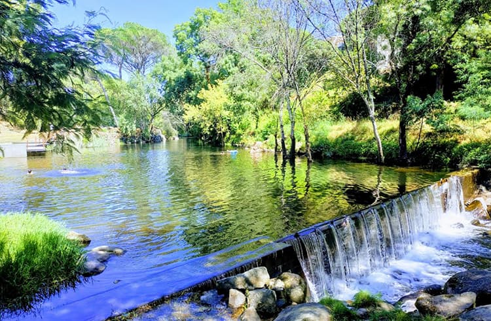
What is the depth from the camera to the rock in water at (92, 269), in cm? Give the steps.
Edge pixels: (82, 269), (106, 266)
Actual span across the line of sight ≈ 39.2 cm
Span in the image = √((106 − 82)² + (269 − 266)²) = 24 px
Focal length ≈ 310 px
Distance = focal length × actual span / span in the image = 310 × 39.2 / 24 = 506.3 cm
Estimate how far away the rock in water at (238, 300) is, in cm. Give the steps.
Edge pixels: (234, 288), (234, 309)
Actual span across the line of sight ≈ 26.0 cm
Span in the image = 309 − 288 = 21 px
Distance = focal length × actual span / span in the image = 310 × 26.0 / 21 = 383.8 cm
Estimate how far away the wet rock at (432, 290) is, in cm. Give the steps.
Edge pixels: (422, 290), (443, 286)
Actual span across the line of sight ≈ 34.8 cm
Span in the image = √((443 − 422)² + (290 − 286)²) = 21 px
Distance = focal length × actual span / span in the image = 310 × 34.8 / 21 = 513.7 cm
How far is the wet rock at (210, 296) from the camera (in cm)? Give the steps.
Edge pixels: (200, 297), (223, 297)
Actual span across the line of sight ≈ 30.0 cm
Span in the image = 223 − 200 = 23 px
Distance = focal length × actual span / span in the image = 310 × 30.0 / 23 = 404.3 cm
